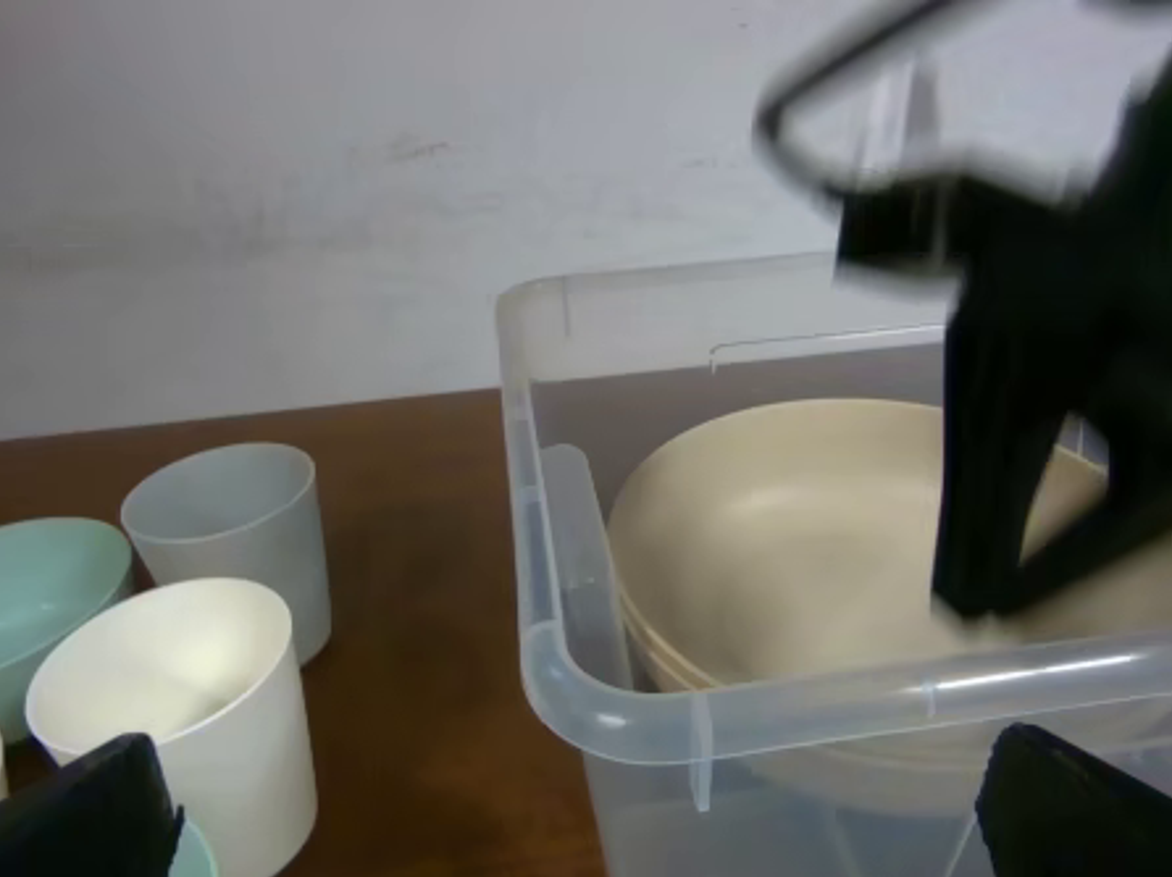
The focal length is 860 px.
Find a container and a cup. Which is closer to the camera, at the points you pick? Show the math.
Container: pixel (755, 862), depth ≈ 19.5 cm
Cup: pixel (206, 510), depth ≈ 36.8 cm
Compare the depths: 19.5 < 36.8
Answer: container
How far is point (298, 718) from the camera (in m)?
0.27
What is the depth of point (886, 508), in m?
0.38
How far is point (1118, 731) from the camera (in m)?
0.17
